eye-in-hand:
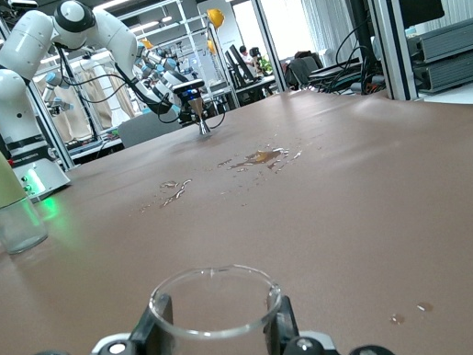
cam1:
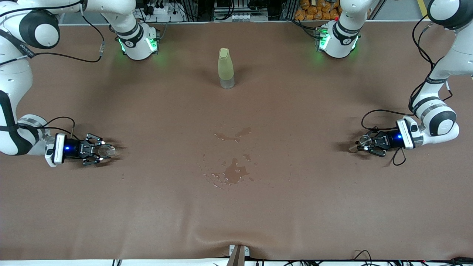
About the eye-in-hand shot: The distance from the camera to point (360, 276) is 25.4 cm.
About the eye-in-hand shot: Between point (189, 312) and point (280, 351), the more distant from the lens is point (189, 312).
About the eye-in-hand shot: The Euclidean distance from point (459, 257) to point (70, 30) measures 123.4 cm.
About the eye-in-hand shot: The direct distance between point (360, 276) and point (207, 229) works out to 22.7 cm.
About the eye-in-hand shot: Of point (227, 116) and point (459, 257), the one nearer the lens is point (459, 257).
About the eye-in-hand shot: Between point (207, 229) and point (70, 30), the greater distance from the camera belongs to point (70, 30).
